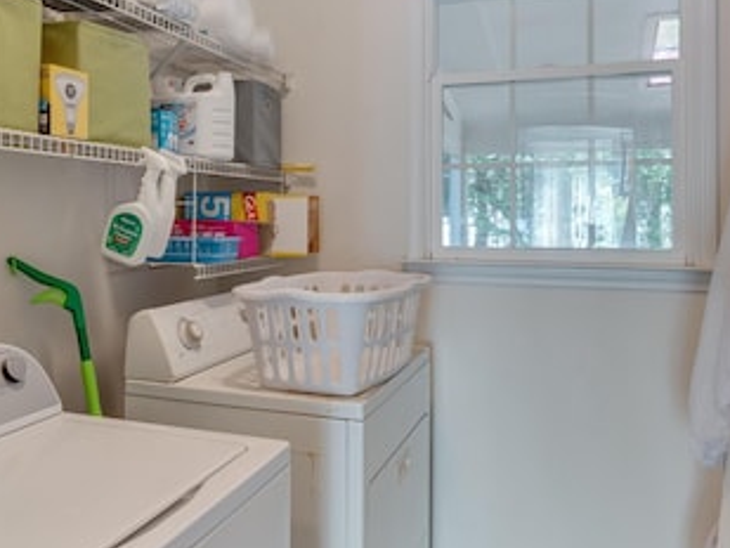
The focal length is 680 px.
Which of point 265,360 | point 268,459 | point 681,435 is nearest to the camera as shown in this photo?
point 268,459

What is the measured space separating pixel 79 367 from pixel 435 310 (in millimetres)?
1149

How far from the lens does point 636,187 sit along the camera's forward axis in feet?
7.29

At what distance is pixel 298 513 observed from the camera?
1.59 meters

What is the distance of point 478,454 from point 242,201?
1149mm

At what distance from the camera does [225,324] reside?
196 cm

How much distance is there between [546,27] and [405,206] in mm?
755

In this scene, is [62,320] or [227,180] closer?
[62,320]

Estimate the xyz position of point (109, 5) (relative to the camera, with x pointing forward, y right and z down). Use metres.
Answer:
(1.46, -0.57, -0.59)

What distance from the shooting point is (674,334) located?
2152 mm

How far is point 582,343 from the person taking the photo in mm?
2233

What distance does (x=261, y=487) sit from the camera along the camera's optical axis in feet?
3.71

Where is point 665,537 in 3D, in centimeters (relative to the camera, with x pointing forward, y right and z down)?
(221, 92, 81)

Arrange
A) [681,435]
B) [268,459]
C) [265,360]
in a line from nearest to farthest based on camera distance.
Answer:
1. [268,459]
2. [265,360]
3. [681,435]

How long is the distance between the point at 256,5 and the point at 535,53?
1017mm

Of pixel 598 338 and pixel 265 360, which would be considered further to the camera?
pixel 598 338

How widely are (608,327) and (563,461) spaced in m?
0.46

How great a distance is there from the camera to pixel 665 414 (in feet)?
7.16

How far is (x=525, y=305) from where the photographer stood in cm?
228

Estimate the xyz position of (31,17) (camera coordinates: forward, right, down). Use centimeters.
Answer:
(126, -64, -49)

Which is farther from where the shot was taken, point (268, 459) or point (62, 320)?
point (62, 320)

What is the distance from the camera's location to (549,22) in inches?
89.9

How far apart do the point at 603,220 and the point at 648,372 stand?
0.49m
